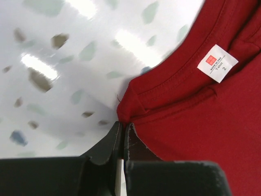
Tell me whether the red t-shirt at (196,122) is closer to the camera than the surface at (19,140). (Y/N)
N
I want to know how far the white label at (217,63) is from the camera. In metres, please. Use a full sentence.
Measured from the camera, the white label at (217,63) is 0.142 metres away.
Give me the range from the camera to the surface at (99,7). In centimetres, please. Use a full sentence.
The camera is separated from the surface at (99,7) by 11.4 centimetres.
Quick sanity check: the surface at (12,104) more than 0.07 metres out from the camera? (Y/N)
Y
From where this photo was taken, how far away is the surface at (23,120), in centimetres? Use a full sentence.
The camera sees the surface at (23,120) at a depth of 12.9 centimetres.
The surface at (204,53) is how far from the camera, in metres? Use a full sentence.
Seen from the camera, the surface at (204,53) lies at a depth of 0.139 metres.
